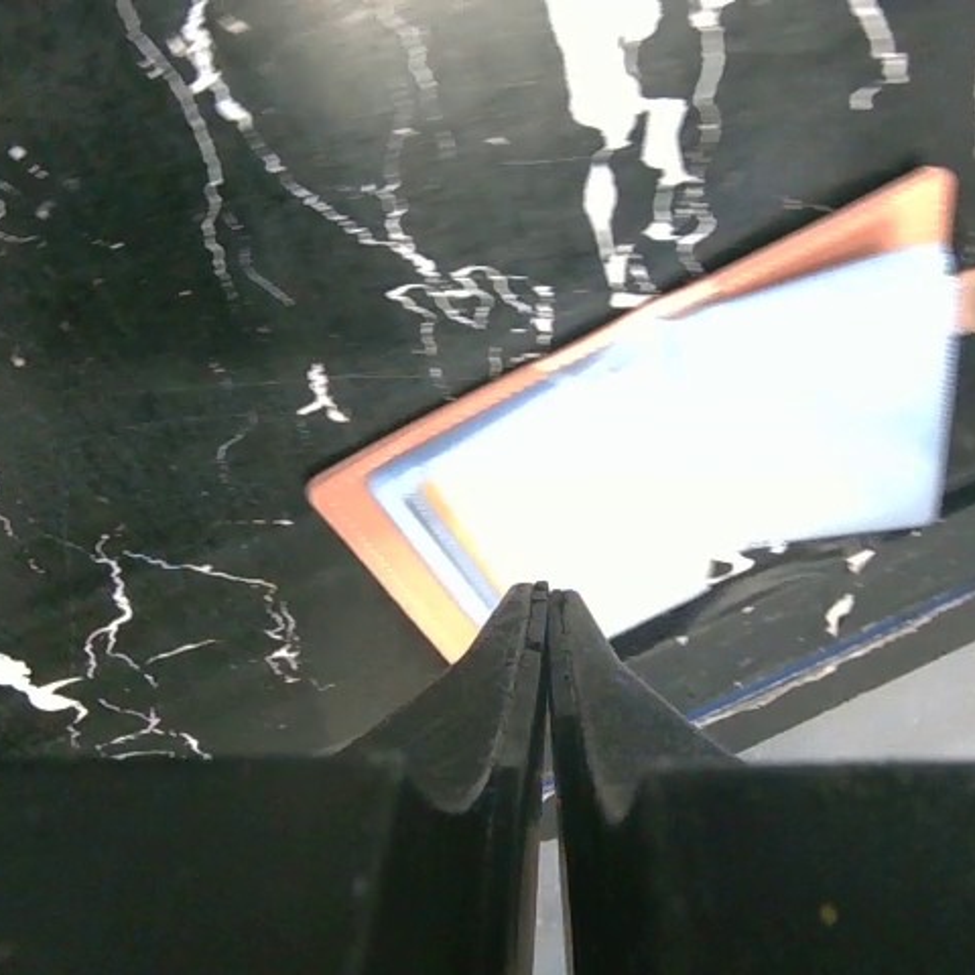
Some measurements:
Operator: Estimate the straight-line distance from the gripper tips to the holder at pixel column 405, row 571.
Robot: Roughly 3.2 inches
